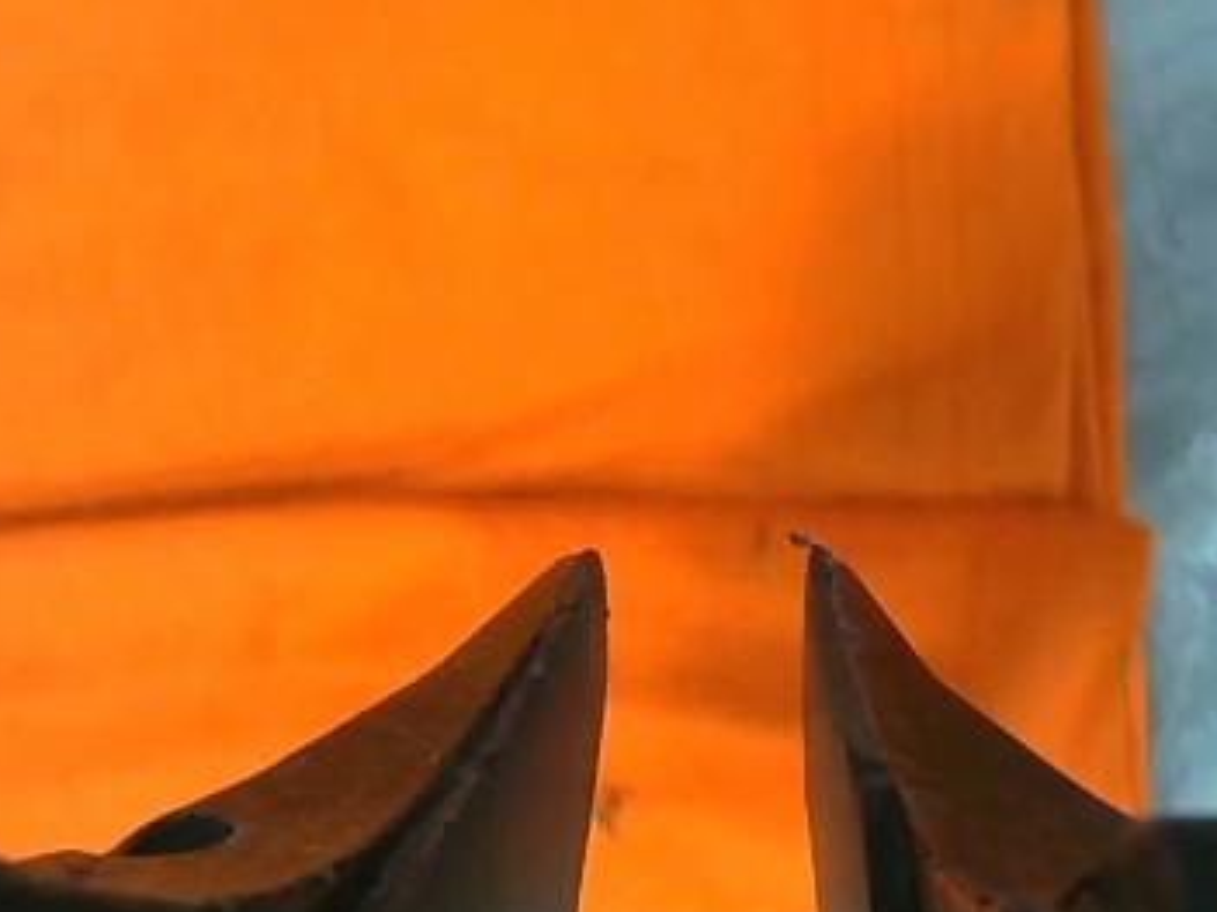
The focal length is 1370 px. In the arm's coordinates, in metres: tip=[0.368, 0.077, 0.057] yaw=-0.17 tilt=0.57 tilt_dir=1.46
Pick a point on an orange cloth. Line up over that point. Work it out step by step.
Orange cloth: pixel (310, 119)
Where the gripper would land: (724, 473)
Offset right in the picture ≈ -0.052 m
Offset up in the picture ≈ 0.047 m
Picture right, in the arm's axes = (cos(yaw), sin(yaw)) = (cos(-0.17), sin(-0.17)) = (0.986, -0.169)
Picture up, in the arm's axes = (-sin(yaw), cos(yaw)) = (0.169, 0.986)
Move = offset right × picture right + offset up × picture up = -0.052 × (0.986, -0.169) + 0.047 × (0.169, 0.986) = (-0.043, 0.055) m
Target = tip + move = (0.368, 0.077) + (-0.043, 0.055) = (0.325, 0.132) m
Distance to move = √((-0.043)² + 0.055²) = 0.070 m
Lined up before moving (within 0.02 m)? 0.070 ≥ 0.02, so no
